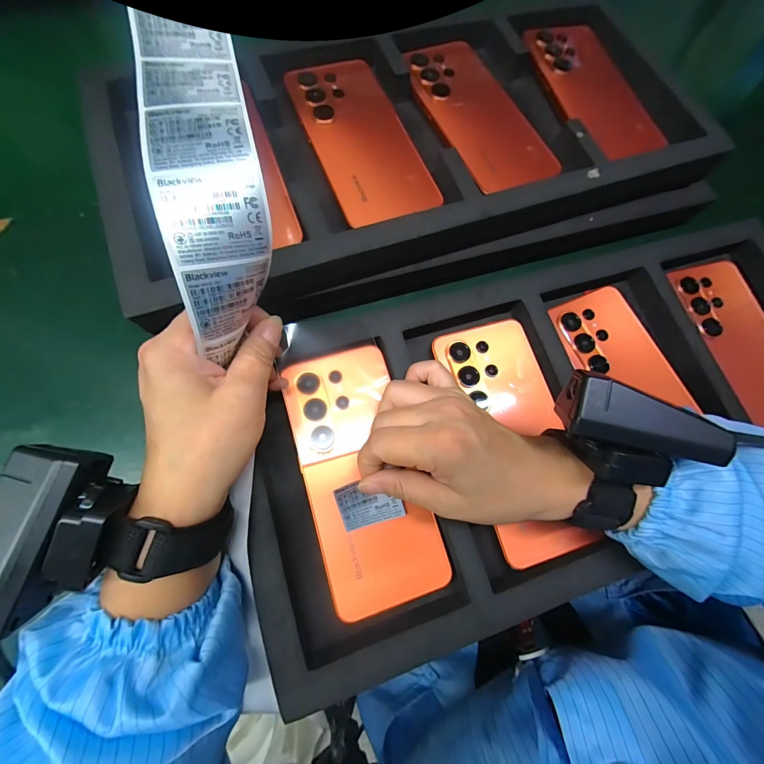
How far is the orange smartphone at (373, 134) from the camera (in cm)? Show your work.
Edge pixels: (327, 64), (398, 217)
Physical size across the line of sight ≈ 13.4 cm
Size in the image = √((398 - 327)² + (217 - 64)²) = 169 px
Focal length ≈ 330 px
Distance from the camera = focal length × physical size / size in the image = 330 × 13.4 / 169 = 26.2 cm
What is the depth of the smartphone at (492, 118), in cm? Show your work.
Edge pixels: (430, 47), (526, 183)
Physical size across the line of sight ≈ 14.2 cm
Size in the image = √((526 - 430)² + (183 - 47)²) = 166 px
Distance from the camera = focal length × physical size / size in the image = 330 × 14.2 / 166 = 28.2 cm
